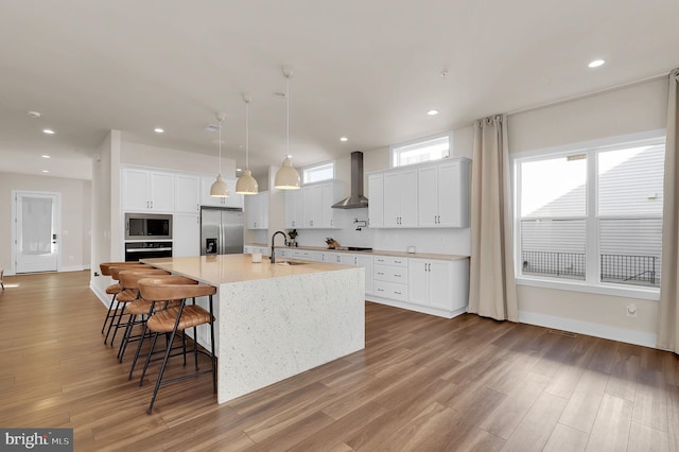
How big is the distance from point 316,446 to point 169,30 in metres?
3.20

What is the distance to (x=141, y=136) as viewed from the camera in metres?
5.31

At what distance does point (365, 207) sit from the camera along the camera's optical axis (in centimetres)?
647

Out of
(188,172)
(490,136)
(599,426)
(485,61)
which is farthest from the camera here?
(188,172)

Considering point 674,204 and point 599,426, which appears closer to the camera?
point 599,426

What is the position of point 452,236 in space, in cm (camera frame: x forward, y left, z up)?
(517, -187, -17)

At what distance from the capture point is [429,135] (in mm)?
5422

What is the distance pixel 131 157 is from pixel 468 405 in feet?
20.5

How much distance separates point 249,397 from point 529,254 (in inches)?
160

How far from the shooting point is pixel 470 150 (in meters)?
4.95

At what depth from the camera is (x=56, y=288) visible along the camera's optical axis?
678 centimetres

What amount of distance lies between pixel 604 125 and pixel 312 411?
4455 millimetres

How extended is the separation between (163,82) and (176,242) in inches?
132

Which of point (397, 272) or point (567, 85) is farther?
point (397, 272)

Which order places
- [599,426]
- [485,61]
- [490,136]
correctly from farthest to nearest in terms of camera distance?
[490,136] > [485,61] > [599,426]

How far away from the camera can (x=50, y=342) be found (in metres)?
3.51

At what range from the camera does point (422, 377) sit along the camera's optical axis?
2.72 m

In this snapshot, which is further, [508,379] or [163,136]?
[163,136]

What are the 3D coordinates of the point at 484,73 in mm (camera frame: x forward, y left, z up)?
(3250, -1503, 1580)

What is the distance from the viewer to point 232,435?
194cm

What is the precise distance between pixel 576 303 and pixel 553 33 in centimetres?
314

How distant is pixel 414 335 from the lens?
379 cm

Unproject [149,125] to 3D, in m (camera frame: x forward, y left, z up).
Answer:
(4.79, 2.91, 1.53)
